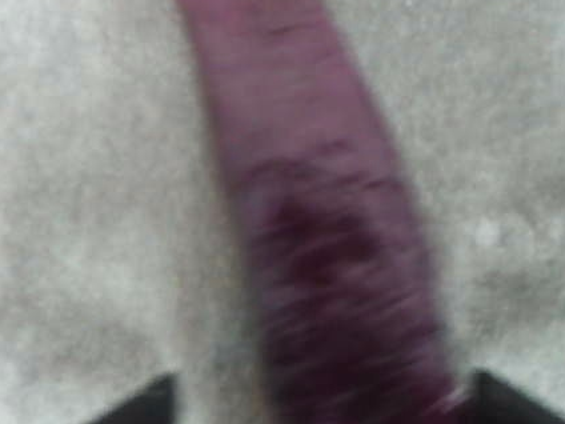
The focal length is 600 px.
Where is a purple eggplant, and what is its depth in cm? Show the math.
Pixel: (371, 406)
Edge pixels: (251, 281), (424, 241)
Span in the image = √((424 − 251)² + (281 − 241)²) = 178 px
Physical span ≈ 4.1 cm
Distance from the camera = focal length × physical span ÷ span in the image = 600 × 4.1 ÷ 178 = 13.8 cm
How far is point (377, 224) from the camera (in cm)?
13.2
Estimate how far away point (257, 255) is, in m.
0.135
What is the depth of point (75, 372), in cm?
14.2
